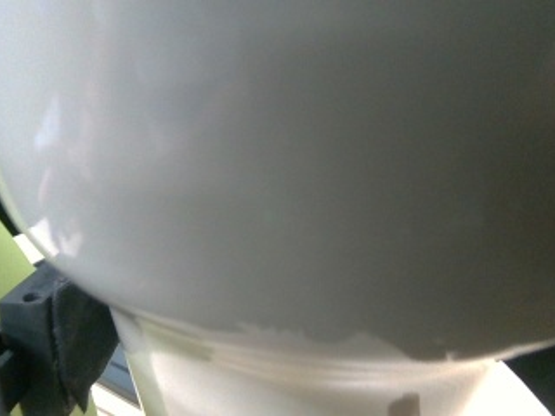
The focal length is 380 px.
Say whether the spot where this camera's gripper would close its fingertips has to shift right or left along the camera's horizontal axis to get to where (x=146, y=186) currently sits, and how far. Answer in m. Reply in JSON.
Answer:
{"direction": "left", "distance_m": 0.022}

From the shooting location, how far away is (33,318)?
0.219ft

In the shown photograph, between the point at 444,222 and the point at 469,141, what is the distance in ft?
0.034

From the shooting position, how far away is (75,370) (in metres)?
0.073

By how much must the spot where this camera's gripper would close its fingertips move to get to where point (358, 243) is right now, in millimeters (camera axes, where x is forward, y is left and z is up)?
(-64, -6, 2)

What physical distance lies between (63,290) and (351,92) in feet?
0.210

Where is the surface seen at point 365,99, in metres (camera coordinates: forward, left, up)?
(0.042, -0.010, 0.012)

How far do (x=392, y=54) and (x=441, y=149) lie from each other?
0.040ft

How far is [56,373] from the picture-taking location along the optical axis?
6.9cm

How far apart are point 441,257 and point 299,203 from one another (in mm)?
20

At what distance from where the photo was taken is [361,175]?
4.5 cm

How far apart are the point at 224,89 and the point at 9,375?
0.065m

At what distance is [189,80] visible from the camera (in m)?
0.043

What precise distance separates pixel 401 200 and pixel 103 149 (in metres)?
0.039

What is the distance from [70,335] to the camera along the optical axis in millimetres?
72

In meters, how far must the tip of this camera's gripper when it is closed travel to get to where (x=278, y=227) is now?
0.064

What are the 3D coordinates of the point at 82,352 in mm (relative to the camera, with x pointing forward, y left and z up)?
(75, 40, -30)

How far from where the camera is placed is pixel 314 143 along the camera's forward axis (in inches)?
1.73

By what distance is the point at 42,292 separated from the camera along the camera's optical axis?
0.228ft

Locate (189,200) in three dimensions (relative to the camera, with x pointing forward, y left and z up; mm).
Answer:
(49, 11, 1)

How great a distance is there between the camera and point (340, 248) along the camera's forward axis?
49 mm
